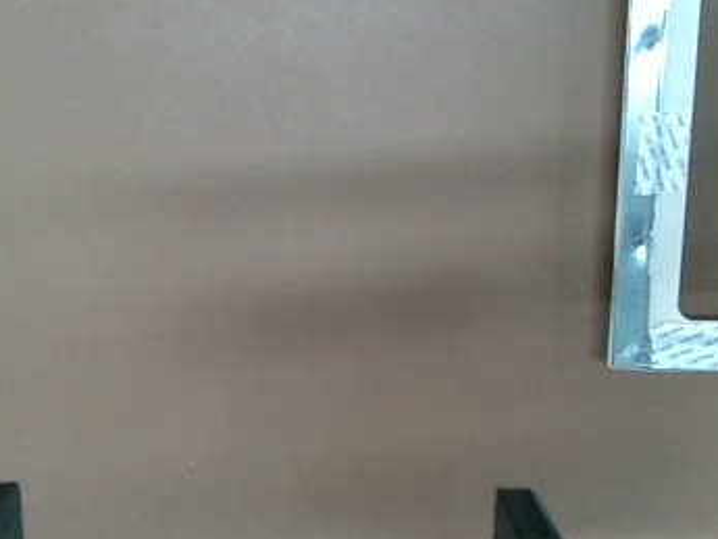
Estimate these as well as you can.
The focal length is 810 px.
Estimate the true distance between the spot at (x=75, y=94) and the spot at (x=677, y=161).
38.2 cm.

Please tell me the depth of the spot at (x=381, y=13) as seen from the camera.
49.7 cm.

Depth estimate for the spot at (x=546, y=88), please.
51.3 cm.

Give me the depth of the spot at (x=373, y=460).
58.1 cm.

